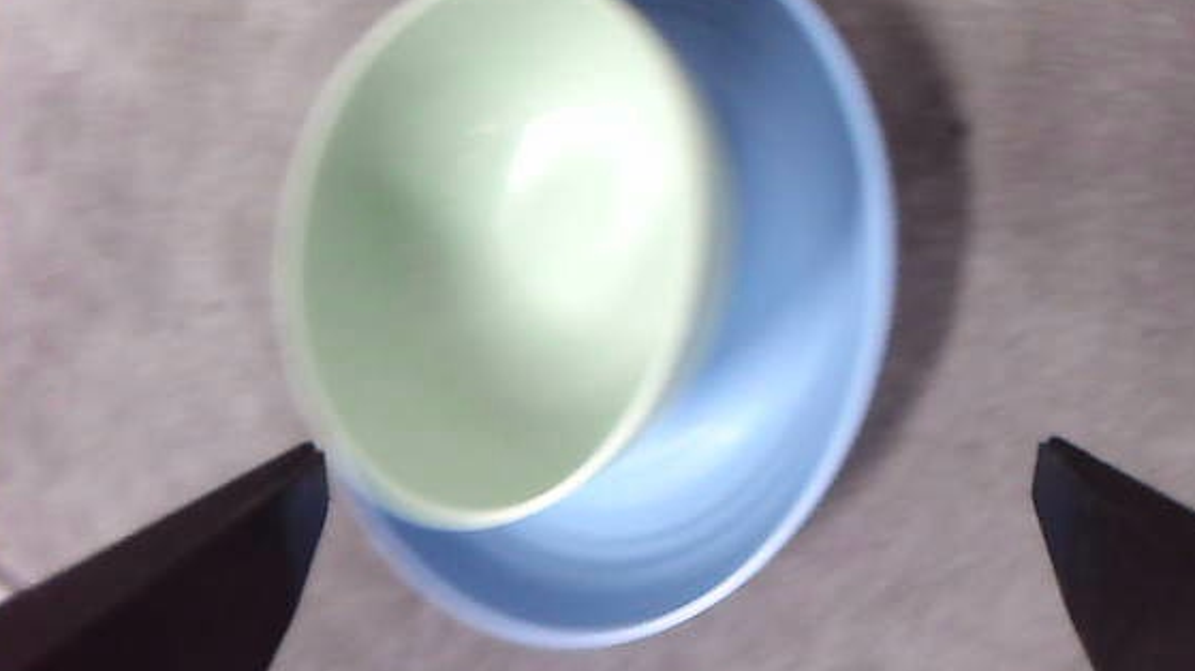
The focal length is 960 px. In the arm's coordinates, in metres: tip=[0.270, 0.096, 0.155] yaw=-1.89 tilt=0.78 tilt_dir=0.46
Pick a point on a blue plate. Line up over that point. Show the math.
Blue plate: pixel (693, 509)
Spot straight below the gripper: (994, 438)
Error right in the image: about -0.081 m
Error up in the image: about -0.023 m
Image right, in the arm's axes = (cos(yaw), sin(yaw)) = (cos(-1.89), sin(-1.89)) = (-0.314, -0.949)
Image up, in the arm's axes = (-sin(yaw), cos(yaw)) = (0.949, -0.314)
Move = error right * image right + error up * image up = -0.081 * (-0.314, -0.949) + (-0.023) * (0.949, -0.314) = (0.004, 0.084) m
Target = tip + move = (0.270, 0.096) + (0.004, 0.084) = (0.274, 0.180) m
Distance to move = sqrt(0.004^2 + 0.084^2) = 0.084 m
Lined up before the move (within 0.02 m)? 0.084 >= 0.02, so no
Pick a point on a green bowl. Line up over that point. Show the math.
Green bowl: pixel (499, 233)
Spot straight below the gripper: (994, 438)
Error right in the image: about -0.145 m
Error up in the image: about 0.057 m
Image right, in the arm's axes = (cos(yaw), sin(yaw)) = (cos(-1.89), sin(-1.89)) = (-0.314, -0.949)
Image up, in the arm's axes = (-sin(yaw), cos(yaw)) = (0.949, -0.314)
Move = error right * image right + error up * image up = -0.145 * (-0.314, -0.949) + 0.057 * (0.949, -0.314) = (0.100, 0.120) m
Target = tip + move = (0.270, 0.096) + (0.100, 0.120) = (0.370, 0.216) m
Distance to move = sqrt(0.100^2 + 0.120^2) = 0.156 m
Lined up before the move (within 0.02 m)? 0.156 >= 0.02, so no
